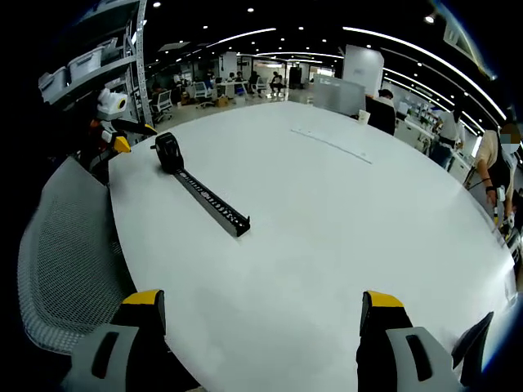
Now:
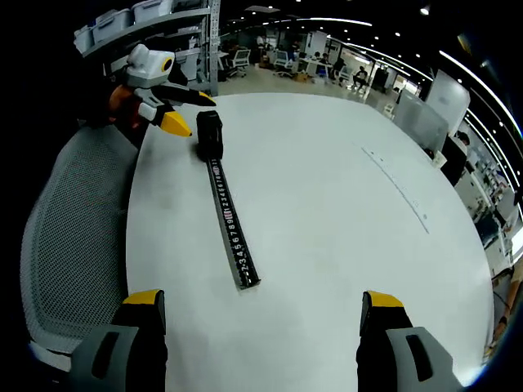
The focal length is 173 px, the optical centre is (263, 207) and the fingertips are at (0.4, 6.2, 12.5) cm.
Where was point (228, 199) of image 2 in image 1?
[204, 189]
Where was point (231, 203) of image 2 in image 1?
[206, 189]
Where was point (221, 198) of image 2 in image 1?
[198, 190]
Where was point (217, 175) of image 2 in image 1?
[186, 176]
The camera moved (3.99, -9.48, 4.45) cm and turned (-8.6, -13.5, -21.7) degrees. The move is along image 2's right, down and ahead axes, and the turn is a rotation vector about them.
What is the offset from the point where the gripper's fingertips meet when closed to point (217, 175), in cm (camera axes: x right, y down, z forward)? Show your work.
In image 1: (186, 176)
Lens distortion: too large to triangulate
Depth ≈ 28.4 cm
Right of the camera ≈ -7.8 cm
Down from the camera ≈ -5.5 cm
Offset = (right, down, depth) − fingertips = (-7.8, -5.5, 28.4) − (0.4, 6.2, 12.5) = (-8.2, -11.7, 15.9) cm
Is that point where the fingertips would close? no
